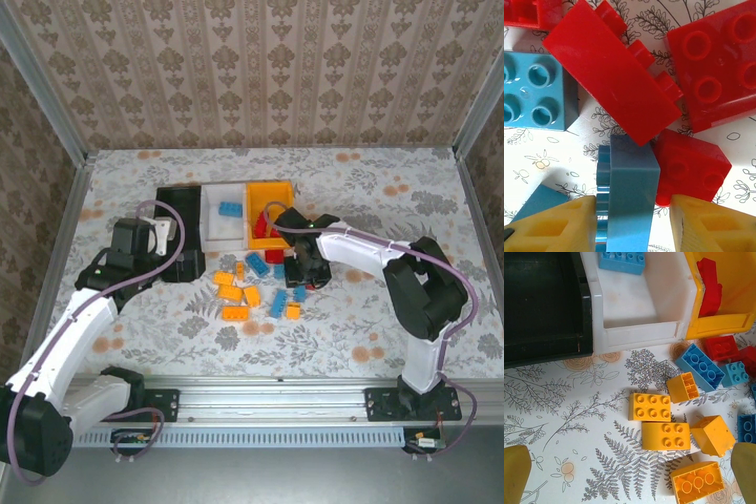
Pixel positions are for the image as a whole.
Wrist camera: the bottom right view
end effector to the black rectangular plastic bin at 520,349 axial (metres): 0.12
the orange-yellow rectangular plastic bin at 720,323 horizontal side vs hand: right
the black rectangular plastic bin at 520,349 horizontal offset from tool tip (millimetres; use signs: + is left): 105
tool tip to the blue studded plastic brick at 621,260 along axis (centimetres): 25
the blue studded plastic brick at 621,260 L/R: left
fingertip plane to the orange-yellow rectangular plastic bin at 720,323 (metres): 0.22
